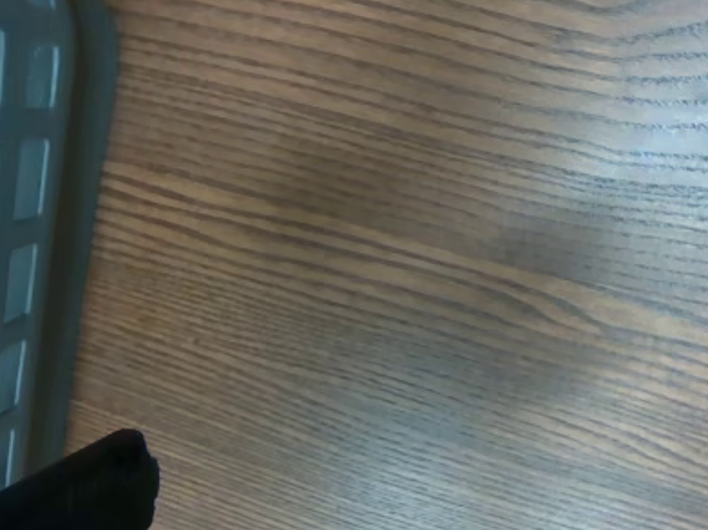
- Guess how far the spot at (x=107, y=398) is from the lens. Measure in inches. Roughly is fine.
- around 11 inches
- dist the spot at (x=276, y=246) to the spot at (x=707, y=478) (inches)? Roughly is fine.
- around 8 inches
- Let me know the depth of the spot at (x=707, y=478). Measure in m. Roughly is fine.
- around 0.21 metres
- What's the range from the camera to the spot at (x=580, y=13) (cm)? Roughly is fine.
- around 20 centimetres
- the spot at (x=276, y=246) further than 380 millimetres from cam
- no
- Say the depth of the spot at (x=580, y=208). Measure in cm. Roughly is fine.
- around 21 centimetres
